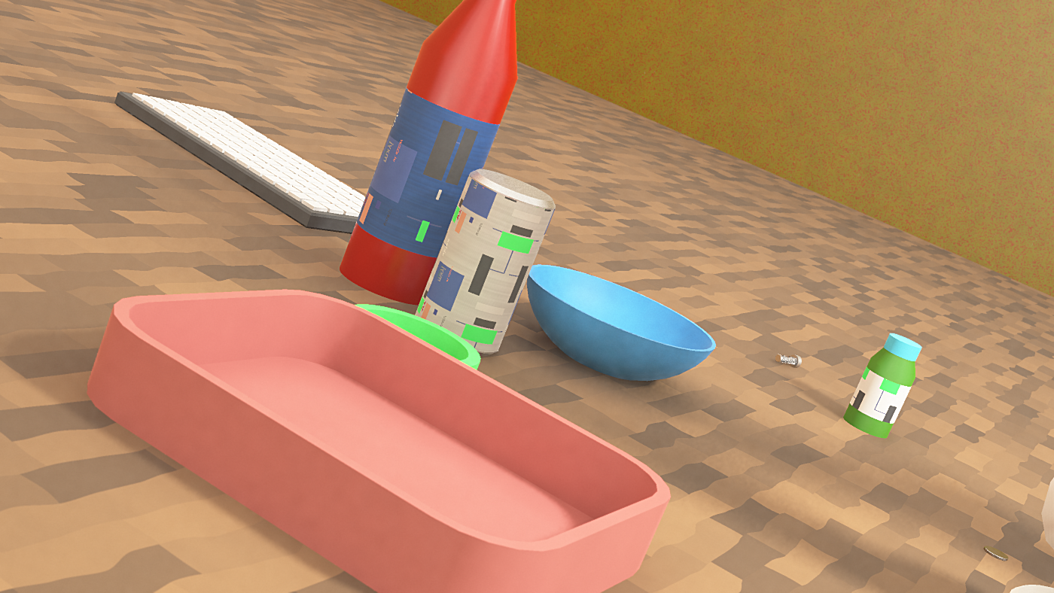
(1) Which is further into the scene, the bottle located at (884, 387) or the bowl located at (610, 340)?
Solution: the bottle
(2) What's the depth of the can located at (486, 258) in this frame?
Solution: 102.3 cm
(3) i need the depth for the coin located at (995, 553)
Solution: 107.1 cm
